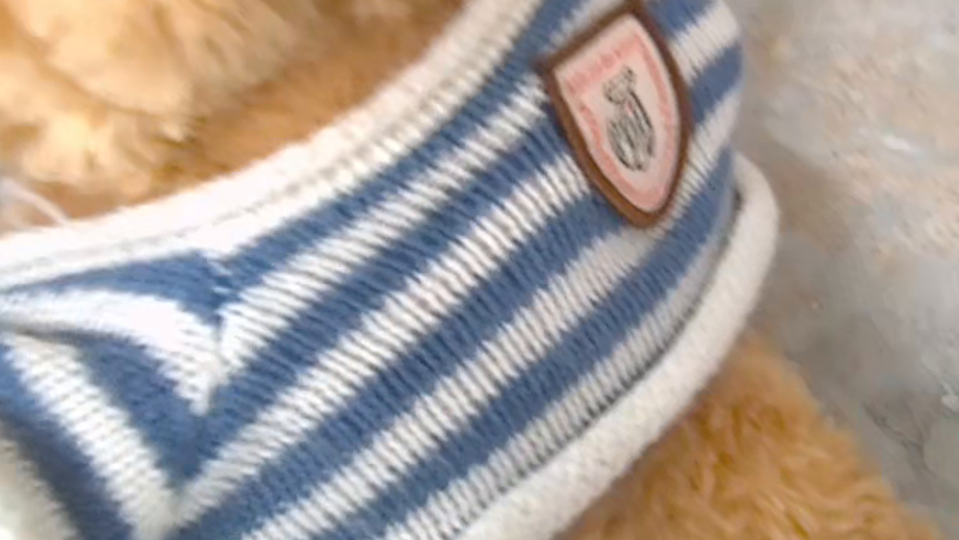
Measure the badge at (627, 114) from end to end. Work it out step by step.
Physical size ~ 2.8 cm
Edges: (588, 28), (668, 206)
Size in the image = sqrt((668 - 588)**2 + (206 - 28)**2) = 195 px
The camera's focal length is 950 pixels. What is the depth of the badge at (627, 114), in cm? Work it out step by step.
Distance = focal length * physical size / size in the image = 950 * 2.8 / 195 = 13.6 cm
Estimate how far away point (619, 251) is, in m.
0.140
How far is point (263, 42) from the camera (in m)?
0.115
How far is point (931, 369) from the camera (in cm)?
20.3
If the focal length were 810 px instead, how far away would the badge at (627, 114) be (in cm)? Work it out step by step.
Distance = focal length * physical size / size in the image = 810 * 2.8 / 195 = 11.6 cm
